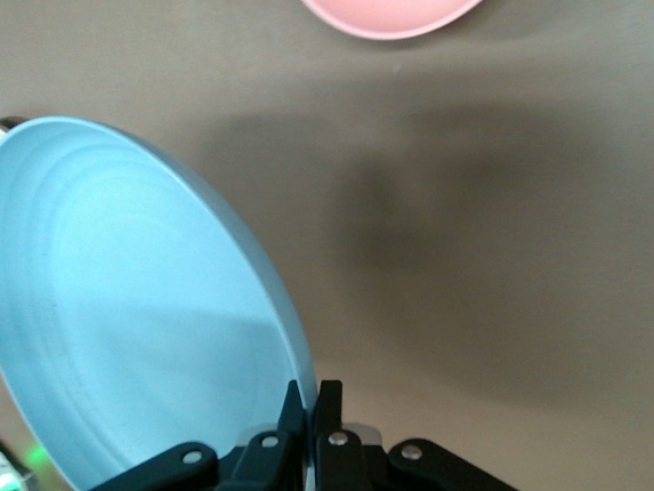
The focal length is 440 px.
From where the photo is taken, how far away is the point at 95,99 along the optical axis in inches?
16.16

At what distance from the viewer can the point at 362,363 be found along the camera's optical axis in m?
0.375

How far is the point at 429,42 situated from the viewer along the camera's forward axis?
25.7 cm

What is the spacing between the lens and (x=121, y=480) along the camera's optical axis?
10.3 centimetres

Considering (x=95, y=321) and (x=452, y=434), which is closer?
(x=95, y=321)

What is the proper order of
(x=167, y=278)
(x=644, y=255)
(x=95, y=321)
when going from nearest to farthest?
(x=167, y=278), (x=95, y=321), (x=644, y=255)

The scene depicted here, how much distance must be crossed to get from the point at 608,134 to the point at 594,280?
88 mm

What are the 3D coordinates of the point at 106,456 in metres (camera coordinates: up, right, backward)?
(-0.108, -0.113, -0.230)

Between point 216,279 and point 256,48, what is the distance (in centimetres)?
20.7

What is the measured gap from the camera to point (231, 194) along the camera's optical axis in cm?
37.5

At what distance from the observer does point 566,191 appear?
25.1 cm

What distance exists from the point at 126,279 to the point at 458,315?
0.720 feet

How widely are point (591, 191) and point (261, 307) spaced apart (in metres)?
0.200

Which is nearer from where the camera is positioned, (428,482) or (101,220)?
(428,482)

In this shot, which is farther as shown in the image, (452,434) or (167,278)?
(452,434)

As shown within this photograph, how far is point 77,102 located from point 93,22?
0.080 m

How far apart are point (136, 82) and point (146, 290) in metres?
0.254

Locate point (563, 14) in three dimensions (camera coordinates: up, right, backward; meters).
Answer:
(0.120, 0.123, -0.221)

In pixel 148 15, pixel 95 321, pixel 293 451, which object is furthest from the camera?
pixel 148 15

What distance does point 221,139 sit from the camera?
1.176 feet

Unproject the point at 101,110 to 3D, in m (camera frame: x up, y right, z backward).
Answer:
(0.125, -0.208, -0.411)

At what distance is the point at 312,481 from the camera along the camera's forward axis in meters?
0.143

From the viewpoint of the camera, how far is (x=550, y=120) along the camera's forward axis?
24.2 cm
